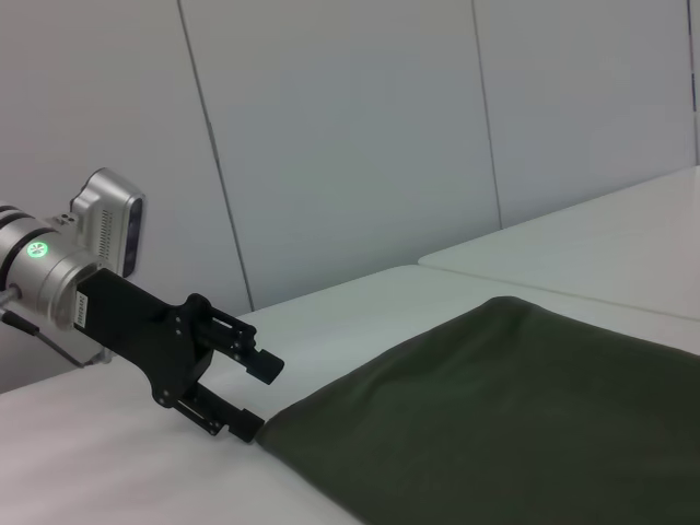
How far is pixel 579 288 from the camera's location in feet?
2.121

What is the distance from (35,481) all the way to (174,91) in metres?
0.440

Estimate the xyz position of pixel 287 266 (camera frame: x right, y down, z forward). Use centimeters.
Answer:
(-8.8, 0.3, 83.3)

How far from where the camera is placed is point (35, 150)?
0.692 metres

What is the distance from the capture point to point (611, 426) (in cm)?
38.9

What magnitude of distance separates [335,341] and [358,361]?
0.064m

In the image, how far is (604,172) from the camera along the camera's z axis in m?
1.040

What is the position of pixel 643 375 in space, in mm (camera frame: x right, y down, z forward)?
(190, 74, 444)

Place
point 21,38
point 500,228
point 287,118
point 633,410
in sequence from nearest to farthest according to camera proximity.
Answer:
point 633,410 → point 21,38 → point 287,118 → point 500,228

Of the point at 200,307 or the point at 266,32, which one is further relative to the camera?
the point at 266,32

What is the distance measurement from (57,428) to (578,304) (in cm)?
46.0

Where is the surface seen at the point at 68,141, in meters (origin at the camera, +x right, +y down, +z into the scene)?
(-0.304, -0.129, 0.704)

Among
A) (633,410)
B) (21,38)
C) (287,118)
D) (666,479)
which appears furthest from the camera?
(287,118)

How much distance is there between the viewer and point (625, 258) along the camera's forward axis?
2.333 ft

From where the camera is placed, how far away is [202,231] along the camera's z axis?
0.780m

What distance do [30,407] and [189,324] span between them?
0.277 metres

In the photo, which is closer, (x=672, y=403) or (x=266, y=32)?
(x=672, y=403)

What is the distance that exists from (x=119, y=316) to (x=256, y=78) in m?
0.423

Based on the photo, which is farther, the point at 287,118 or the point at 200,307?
the point at 287,118

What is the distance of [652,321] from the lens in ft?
1.754

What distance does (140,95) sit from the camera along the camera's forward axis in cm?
72.5

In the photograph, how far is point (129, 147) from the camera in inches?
28.75

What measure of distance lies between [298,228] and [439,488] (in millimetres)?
515
